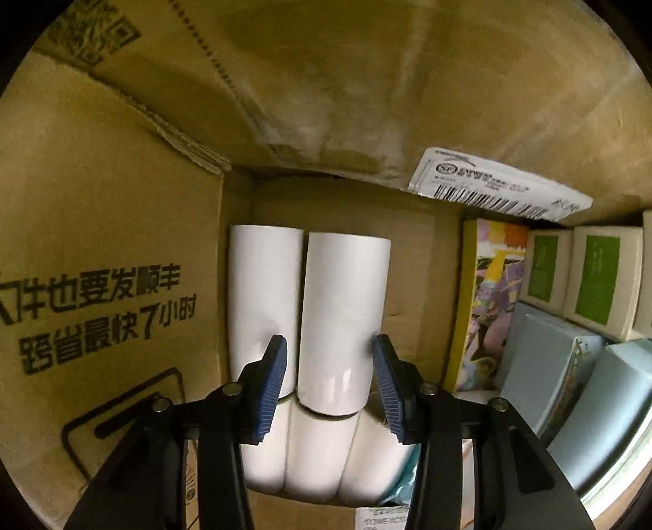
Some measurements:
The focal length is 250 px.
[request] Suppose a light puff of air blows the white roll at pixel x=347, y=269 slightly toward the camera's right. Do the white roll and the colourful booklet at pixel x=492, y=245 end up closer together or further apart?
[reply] Closer together
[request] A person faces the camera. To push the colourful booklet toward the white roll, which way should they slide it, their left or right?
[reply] Right
